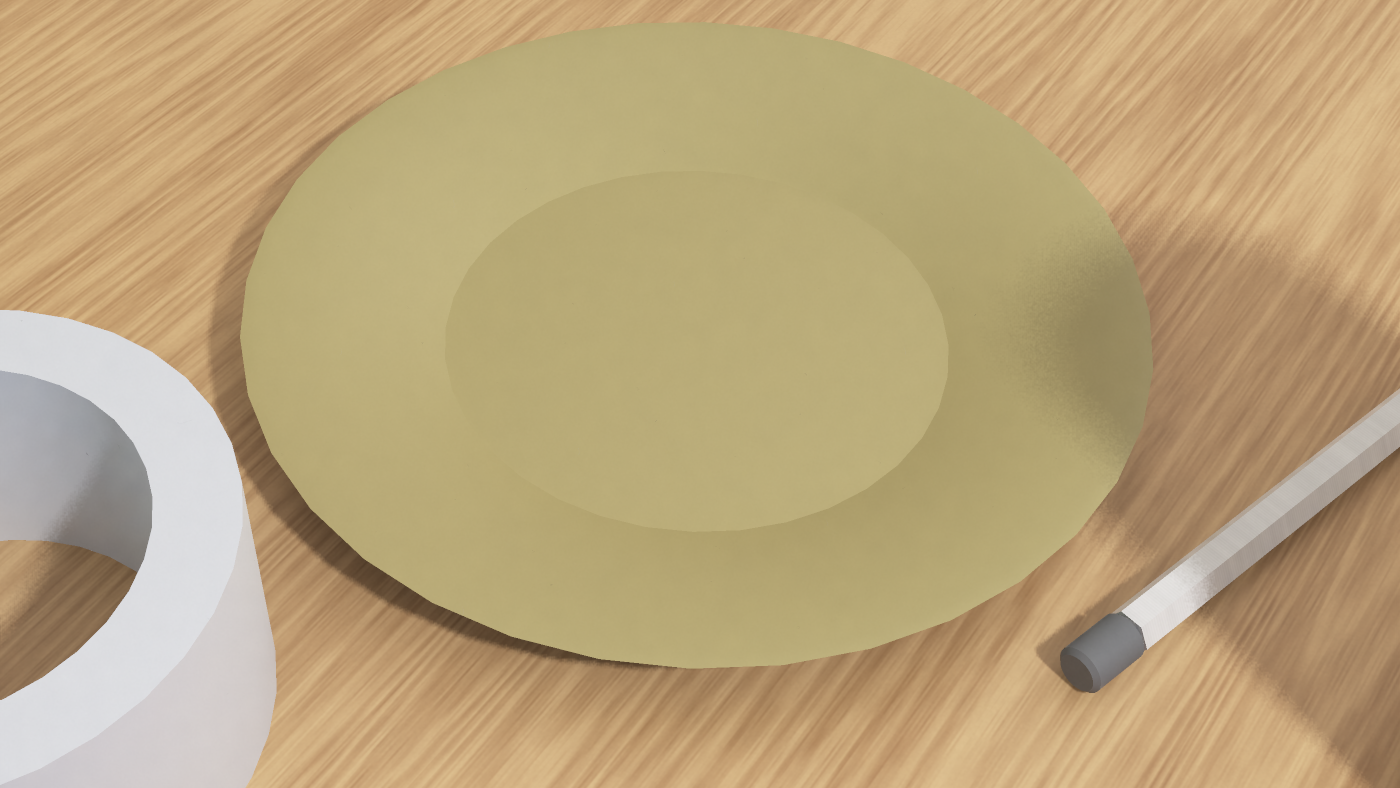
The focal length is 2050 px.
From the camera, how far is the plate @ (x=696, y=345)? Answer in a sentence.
The plate @ (x=696, y=345) is at a depth of 431 mm.

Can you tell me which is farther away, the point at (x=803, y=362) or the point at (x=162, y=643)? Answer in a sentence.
In terms of distance to the camera, between the point at (x=803, y=362) and the point at (x=162, y=643) the larger belongs to the point at (x=803, y=362).

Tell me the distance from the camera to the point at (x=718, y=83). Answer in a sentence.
From the lens, the point at (x=718, y=83) is about 479 mm away.

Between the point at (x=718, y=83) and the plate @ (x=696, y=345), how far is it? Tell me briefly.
Straight-line distance, the plate @ (x=696, y=345) to the point at (x=718, y=83): 78 mm.

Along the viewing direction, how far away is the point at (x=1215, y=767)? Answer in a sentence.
Judging by eye, the point at (x=1215, y=767) is 369 mm from the camera.

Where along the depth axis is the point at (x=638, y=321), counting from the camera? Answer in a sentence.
The point at (x=638, y=321) is at a depth of 435 mm.

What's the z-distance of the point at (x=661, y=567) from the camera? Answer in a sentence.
The point at (x=661, y=567) has a depth from the camera of 383 mm.

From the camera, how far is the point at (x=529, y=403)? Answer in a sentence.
The distance between the camera and the point at (x=529, y=403) comes out to 418 mm.

